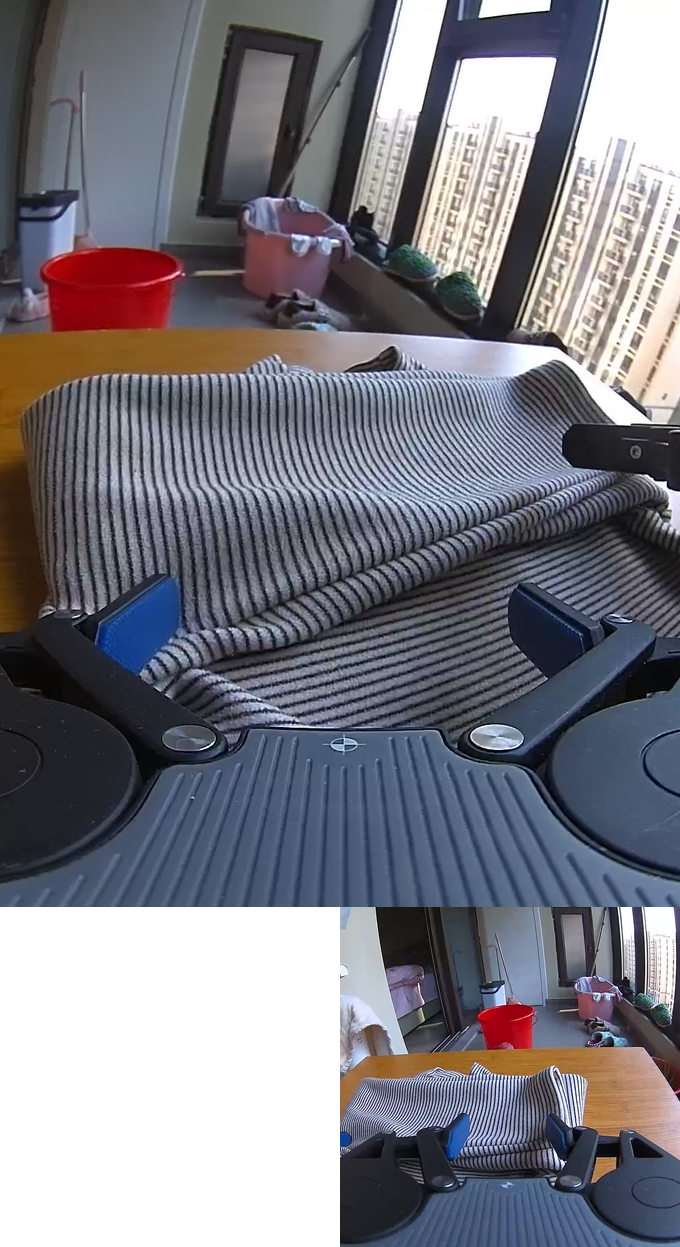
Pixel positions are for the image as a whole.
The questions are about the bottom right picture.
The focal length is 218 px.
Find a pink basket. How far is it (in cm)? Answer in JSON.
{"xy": [593, 1004], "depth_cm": 168.2}
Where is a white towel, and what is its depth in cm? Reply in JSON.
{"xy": [345, 1024], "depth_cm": 38.3}
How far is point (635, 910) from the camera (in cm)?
114.3
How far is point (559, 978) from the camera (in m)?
2.249
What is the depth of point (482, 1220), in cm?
4.2
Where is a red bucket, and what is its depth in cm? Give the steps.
Position in the image: (507, 1027)
Edge pixels: (479, 1027), (532, 1025)
Span in the image = √((532 − 479)² + (1027 − 1025)²) = 53 px
Physical span ≈ 29.7 cm
Depth = focal length × physical span / span in the image = 218 × 29.7 / 53 = 122.2 cm
